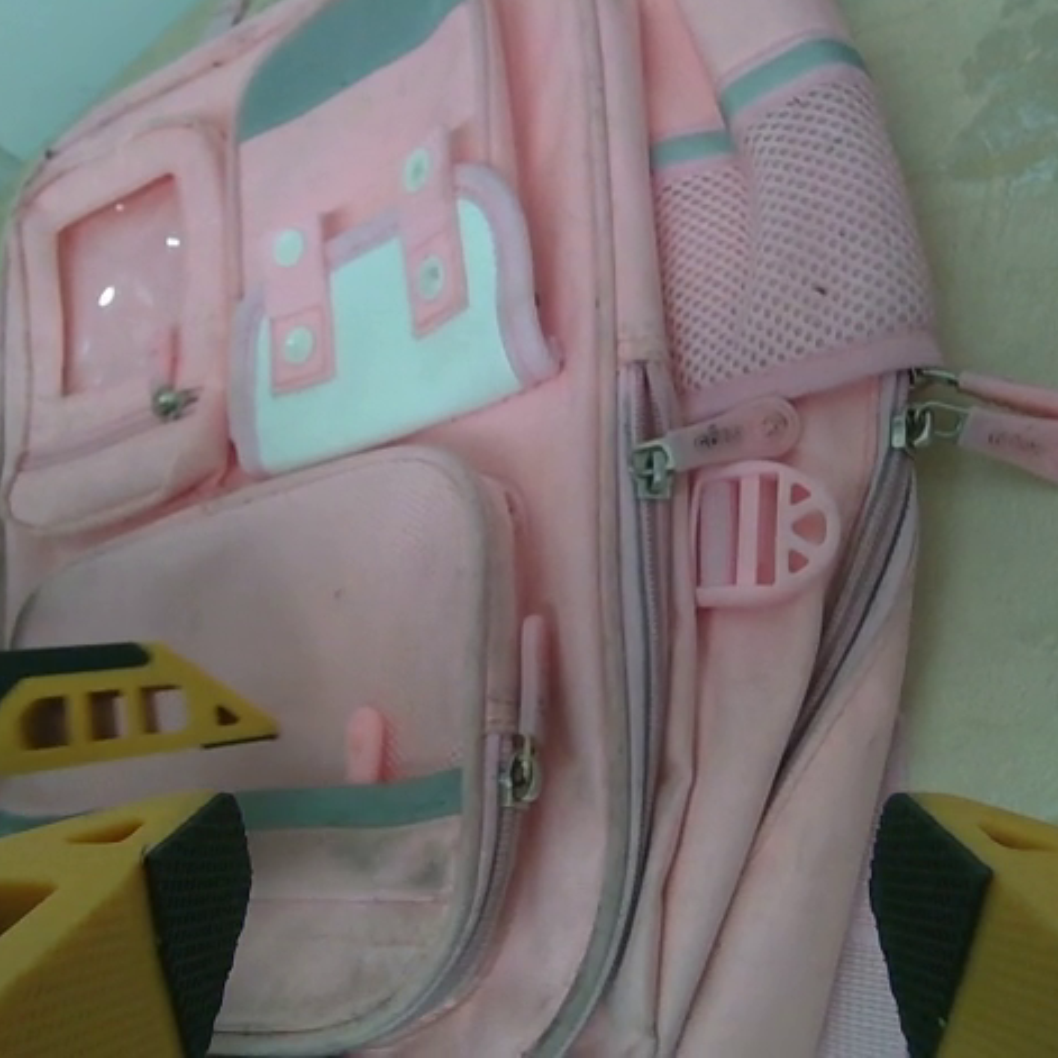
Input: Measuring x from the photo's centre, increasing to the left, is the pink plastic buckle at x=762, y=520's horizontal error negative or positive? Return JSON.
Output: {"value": "negative"}
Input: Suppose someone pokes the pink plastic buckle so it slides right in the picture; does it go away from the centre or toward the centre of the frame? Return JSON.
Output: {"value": "away from the centre"}
